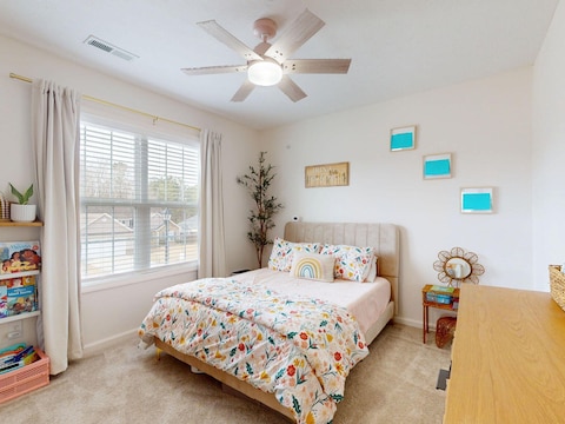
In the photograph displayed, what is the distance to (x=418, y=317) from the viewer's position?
10.6ft

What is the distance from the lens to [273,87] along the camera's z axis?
2937 millimetres

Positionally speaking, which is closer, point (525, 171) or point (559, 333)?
point (559, 333)

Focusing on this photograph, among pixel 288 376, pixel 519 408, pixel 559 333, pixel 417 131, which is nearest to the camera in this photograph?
pixel 519 408

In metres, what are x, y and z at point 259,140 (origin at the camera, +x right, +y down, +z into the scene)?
(-0.39, -1.14, 4.46)

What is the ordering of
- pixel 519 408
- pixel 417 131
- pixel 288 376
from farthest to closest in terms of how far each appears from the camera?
pixel 417 131 → pixel 288 376 → pixel 519 408

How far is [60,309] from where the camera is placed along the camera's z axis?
2.17 metres

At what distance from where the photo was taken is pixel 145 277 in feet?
9.59

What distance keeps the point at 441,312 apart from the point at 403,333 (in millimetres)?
492

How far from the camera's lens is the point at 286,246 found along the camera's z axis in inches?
141

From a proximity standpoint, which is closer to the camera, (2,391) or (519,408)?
(519,408)

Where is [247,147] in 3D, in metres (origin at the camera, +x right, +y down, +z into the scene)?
(-0.55, -0.98, 4.23)

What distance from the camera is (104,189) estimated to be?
104 inches

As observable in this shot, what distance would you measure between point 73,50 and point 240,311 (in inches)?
97.9

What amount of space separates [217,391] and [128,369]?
32.4 inches

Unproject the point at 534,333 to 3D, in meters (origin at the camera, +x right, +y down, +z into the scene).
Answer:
(0.74, 0.36, 0.88)

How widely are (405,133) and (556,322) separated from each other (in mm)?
2653

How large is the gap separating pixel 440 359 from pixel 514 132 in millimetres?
2187

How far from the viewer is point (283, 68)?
194cm

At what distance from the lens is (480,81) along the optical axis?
114 inches

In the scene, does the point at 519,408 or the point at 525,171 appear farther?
the point at 525,171

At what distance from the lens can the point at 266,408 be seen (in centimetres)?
189

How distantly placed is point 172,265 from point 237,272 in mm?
841
